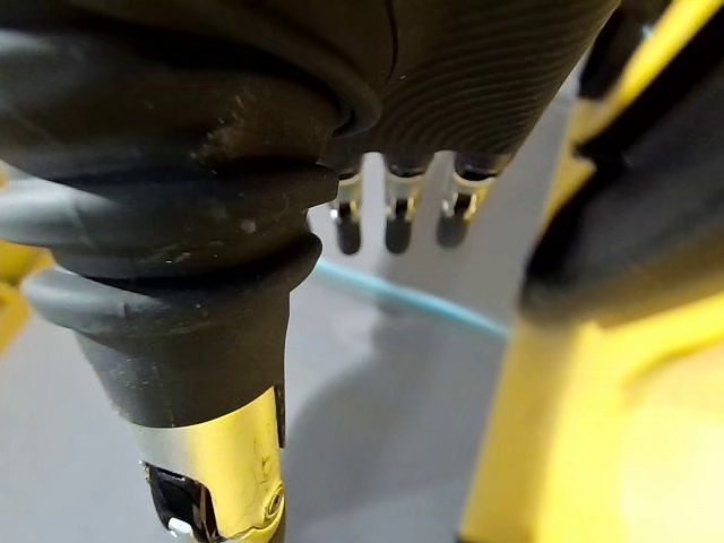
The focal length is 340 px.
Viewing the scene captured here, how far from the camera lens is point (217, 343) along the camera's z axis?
6.5 cm

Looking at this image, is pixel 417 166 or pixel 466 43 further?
pixel 417 166

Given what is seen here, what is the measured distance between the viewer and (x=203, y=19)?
0.041 metres

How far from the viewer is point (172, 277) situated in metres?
0.056

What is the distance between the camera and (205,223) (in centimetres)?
5.1

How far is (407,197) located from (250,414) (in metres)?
0.117

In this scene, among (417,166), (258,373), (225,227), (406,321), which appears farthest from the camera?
(406,321)

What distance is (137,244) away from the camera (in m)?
0.050

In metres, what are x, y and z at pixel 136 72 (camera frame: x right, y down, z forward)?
(-0.025, -0.025, 0.039)

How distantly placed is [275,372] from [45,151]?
56mm

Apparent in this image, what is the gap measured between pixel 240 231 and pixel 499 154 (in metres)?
0.081

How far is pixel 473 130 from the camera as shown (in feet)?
0.288

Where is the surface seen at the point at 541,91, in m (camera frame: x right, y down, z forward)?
(0.041, -0.042, 0.074)

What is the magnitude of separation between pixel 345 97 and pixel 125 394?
7.1 centimetres

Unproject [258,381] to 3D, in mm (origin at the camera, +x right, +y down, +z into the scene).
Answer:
(-21, 21, 75)

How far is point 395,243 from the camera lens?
0.187 m

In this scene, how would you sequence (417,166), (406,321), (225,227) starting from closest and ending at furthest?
(225,227) < (417,166) < (406,321)

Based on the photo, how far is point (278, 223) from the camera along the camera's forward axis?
0.200ft

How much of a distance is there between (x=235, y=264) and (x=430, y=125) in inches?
2.38

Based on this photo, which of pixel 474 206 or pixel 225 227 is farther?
pixel 474 206

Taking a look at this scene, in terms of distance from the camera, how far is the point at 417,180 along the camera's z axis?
0.495 feet

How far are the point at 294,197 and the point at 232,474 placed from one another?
0.067 metres

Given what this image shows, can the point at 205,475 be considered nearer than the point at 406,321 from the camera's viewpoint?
Yes
